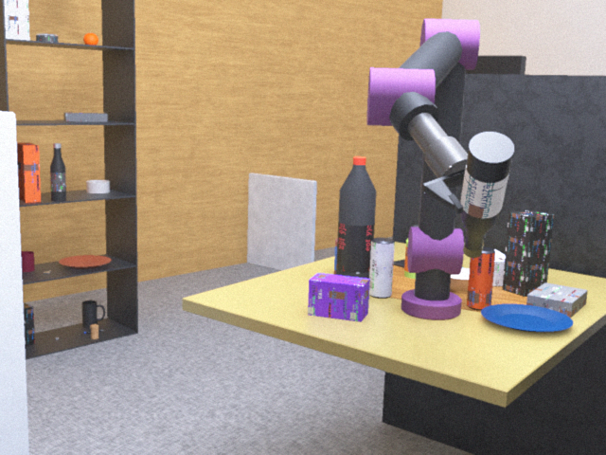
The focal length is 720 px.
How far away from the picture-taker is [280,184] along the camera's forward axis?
438.1cm

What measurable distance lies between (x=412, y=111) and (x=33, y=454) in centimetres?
165.9

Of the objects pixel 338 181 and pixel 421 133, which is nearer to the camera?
pixel 421 133

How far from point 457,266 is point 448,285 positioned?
0.175 ft

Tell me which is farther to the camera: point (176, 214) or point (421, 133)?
point (176, 214)

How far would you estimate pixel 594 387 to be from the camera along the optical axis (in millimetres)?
1994

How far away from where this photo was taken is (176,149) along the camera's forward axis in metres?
4.142

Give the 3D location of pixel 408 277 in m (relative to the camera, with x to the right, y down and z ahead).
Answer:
(0.271, 0.128, 1.837)

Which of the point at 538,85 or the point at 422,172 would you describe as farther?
the point at 538,85

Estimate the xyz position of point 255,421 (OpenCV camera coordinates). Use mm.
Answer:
(-162, 656, 2427)

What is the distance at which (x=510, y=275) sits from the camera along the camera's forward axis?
67.93 inches

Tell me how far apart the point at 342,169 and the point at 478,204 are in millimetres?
4141

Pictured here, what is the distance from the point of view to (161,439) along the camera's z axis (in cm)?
228.1

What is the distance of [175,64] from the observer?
4.049 m

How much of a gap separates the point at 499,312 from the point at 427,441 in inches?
37.01

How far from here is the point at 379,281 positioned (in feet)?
5.350

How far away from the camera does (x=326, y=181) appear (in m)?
5.049
